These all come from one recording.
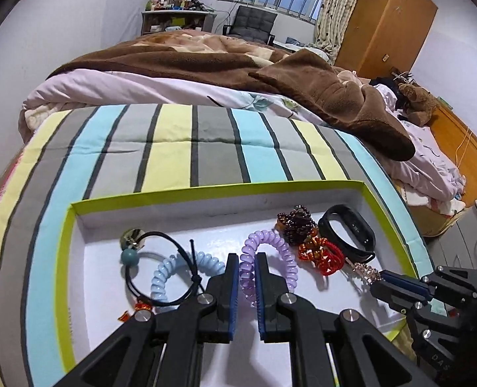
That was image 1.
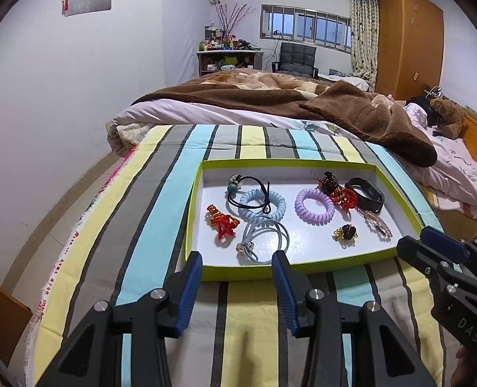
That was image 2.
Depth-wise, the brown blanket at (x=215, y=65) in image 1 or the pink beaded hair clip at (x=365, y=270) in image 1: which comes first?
pink beaded hair clip
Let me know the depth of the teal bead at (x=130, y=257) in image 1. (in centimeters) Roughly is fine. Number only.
11
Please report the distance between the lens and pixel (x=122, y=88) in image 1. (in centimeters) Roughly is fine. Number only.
36
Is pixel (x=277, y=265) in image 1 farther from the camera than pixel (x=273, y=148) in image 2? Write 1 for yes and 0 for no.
0
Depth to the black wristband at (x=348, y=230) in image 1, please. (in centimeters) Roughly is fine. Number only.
19
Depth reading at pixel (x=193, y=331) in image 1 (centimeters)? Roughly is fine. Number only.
6
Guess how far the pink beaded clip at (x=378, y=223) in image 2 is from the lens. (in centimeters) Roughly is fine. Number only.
21
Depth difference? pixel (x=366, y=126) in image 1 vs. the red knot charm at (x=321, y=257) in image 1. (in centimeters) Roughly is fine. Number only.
27
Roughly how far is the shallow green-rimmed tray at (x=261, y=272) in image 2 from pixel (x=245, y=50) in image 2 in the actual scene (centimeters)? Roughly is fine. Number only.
240
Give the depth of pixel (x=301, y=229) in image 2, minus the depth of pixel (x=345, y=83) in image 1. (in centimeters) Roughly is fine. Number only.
-31
